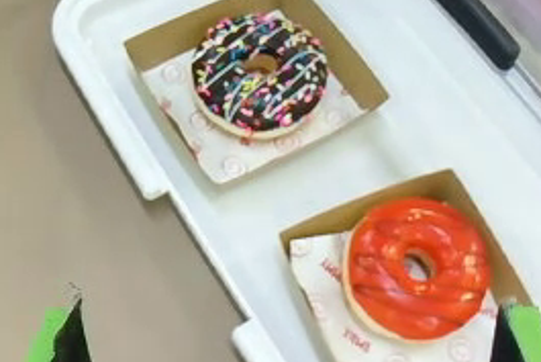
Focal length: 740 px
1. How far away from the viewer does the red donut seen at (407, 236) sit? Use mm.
448 millimetres
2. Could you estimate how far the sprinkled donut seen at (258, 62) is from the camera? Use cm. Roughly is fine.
50 centimetres
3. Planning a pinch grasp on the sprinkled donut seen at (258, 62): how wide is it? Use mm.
91 millimetres
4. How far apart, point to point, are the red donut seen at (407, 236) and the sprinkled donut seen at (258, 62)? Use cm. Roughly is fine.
15 centimetres
